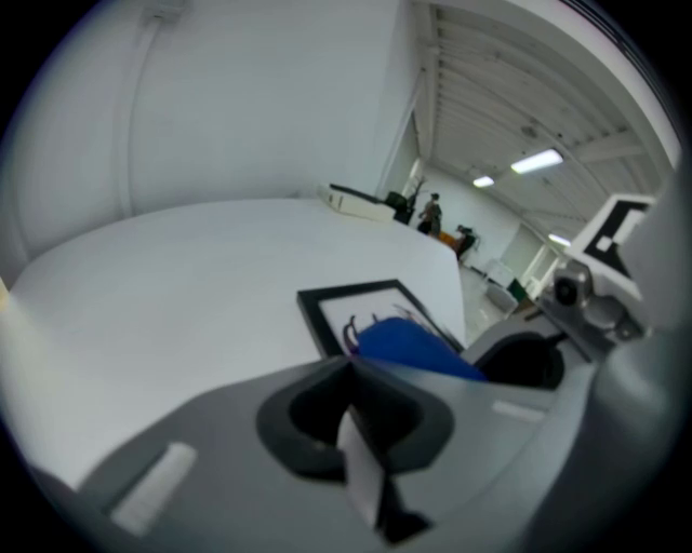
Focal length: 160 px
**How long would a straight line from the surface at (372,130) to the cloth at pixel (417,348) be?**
about 137.8 centimeters

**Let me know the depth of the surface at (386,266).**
about 29.4 centimeters

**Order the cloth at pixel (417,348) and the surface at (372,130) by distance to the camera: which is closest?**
the cloth at pixel (417,348)

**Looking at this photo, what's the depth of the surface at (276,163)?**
about 50.2 centimeters

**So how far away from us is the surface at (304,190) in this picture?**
about 72.0 centimeters

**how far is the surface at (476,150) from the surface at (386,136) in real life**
about 282.4 centimeters

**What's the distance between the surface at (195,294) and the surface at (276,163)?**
about 58.2 centimeters

